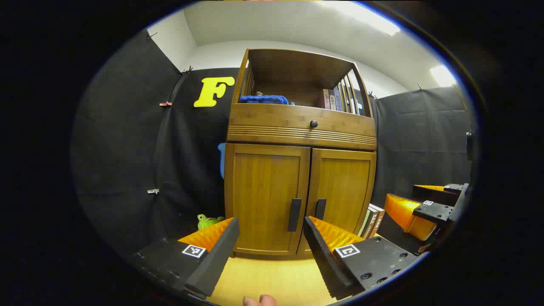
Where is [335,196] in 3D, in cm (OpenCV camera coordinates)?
(23.1, 16.7, 42.4)

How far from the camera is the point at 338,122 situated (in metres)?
0.437

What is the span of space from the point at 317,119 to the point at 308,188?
0.904ft

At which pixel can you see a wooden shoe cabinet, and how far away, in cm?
(301, 127), 44.2 cm

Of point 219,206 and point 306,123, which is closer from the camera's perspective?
point 306,123

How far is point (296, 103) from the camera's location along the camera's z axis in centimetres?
85.3

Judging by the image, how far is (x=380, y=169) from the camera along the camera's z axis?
0.971 meters

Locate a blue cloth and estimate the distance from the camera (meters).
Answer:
(263, 99), 0.496 meters

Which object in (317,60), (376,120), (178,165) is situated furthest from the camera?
(376,120)

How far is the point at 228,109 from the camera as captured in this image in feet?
2.883

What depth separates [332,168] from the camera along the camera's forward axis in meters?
0.428

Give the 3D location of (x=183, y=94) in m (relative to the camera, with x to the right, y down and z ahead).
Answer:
(-0.703, -0.551, 0.829)

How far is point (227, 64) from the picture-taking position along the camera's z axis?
93.7 centimetres

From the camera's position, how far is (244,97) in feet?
1.655

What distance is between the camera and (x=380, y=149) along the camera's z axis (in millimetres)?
987

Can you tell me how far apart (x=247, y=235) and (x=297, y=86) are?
1.034m

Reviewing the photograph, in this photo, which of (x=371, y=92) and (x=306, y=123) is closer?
(x=306, y=123)

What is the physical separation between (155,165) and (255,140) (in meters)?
0.836

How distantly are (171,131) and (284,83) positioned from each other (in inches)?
35.93
